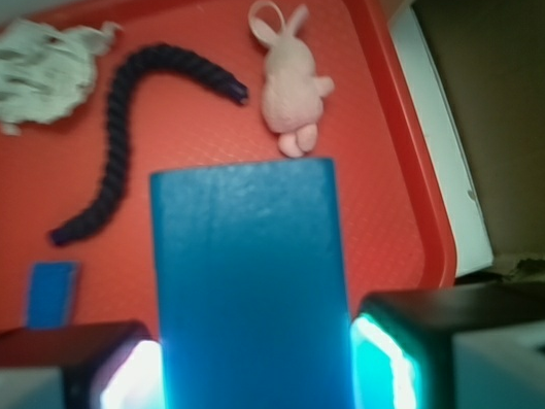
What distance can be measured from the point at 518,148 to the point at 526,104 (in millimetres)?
31

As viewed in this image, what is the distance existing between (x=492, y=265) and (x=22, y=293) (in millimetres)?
371

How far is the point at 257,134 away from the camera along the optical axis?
0.260 m

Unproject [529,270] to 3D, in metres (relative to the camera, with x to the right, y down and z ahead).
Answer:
(0.193, 0.049, 0.247)

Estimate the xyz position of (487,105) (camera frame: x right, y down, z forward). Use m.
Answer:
(0.160, -0.074, 0.253)

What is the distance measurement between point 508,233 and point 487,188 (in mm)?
39

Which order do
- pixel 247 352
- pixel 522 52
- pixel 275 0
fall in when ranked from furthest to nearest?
pixel 275 0 > pixel 522 52 > pixel 247 352

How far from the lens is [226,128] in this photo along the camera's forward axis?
0.845 feet

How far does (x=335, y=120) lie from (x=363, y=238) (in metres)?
0.094

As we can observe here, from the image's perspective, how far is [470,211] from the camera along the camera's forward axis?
0.282 metres

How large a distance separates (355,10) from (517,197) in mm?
189

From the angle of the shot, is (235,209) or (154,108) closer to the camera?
(235,209)

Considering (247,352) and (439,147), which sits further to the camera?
(439,147)

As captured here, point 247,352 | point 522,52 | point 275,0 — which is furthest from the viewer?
point 275,0

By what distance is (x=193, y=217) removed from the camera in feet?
0.230

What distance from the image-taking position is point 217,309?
6.9 cm

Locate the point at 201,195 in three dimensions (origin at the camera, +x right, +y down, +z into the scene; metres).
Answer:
(-0.015, -0.002, 0.071)

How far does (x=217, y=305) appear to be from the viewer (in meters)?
0.069

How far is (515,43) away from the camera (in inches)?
8.51

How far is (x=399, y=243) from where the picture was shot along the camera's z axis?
265 millimetres

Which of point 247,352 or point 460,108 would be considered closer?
point 247,352

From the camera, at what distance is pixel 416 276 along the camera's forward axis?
0.265 meters

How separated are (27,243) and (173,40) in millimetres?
188
